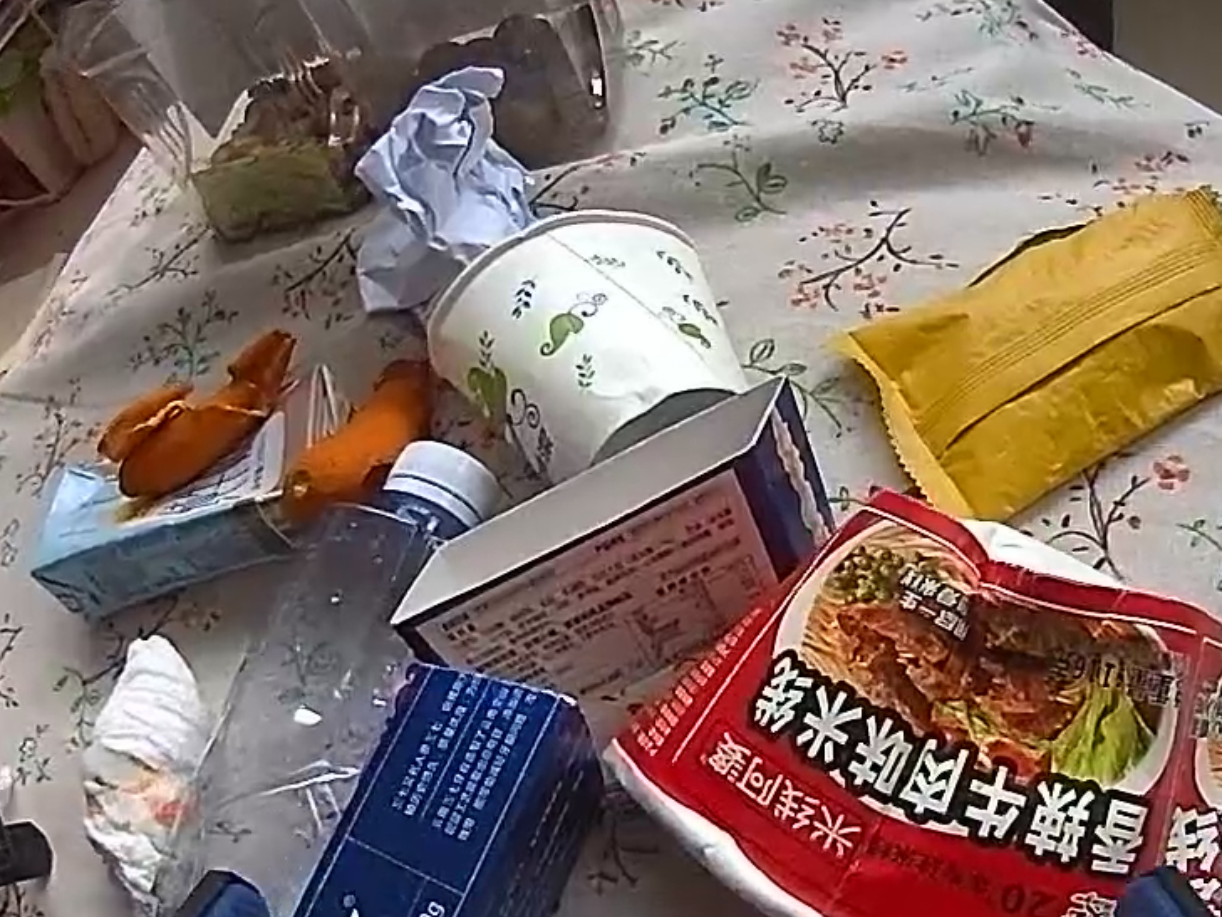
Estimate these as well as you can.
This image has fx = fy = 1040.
Operator: How wide does the paper cup at <580, 331> measure?
Robot: 7.2 centimeters.
Operator: Find which of the paper cup at <580, 331> and the red snack bag at <934, 755> lies farther from the camera.
Robot: The paper cup.
